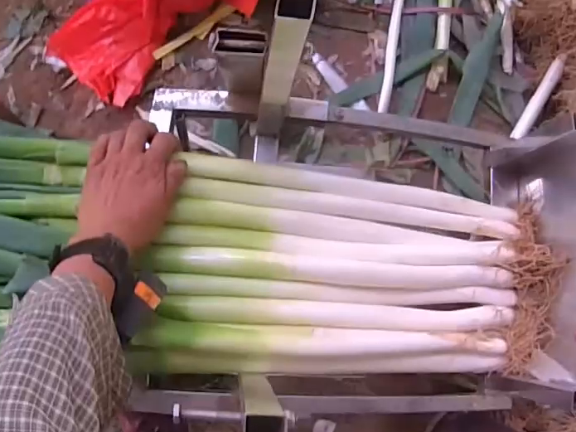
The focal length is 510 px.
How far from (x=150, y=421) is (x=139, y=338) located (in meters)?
0.25

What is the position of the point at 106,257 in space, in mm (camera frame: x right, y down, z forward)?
(-149, 29, 397)

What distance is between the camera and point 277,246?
1.642ft

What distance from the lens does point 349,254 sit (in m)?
0.50

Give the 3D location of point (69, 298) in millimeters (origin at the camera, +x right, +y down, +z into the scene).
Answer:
(-152, 51, 326)

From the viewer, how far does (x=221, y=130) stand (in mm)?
748

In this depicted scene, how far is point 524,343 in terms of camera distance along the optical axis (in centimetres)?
49.8

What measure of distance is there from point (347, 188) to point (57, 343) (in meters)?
0.34

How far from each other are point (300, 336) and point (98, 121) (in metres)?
0.49

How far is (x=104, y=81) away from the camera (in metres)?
0.74

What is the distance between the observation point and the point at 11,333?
28.4 centimetres

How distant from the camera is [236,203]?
0.51 m

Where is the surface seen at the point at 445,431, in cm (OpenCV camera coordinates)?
(21.9, 30.3, 64.9)

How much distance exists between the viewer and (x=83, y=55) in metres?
0.72

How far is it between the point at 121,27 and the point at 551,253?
0.67m

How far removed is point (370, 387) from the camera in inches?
27.17
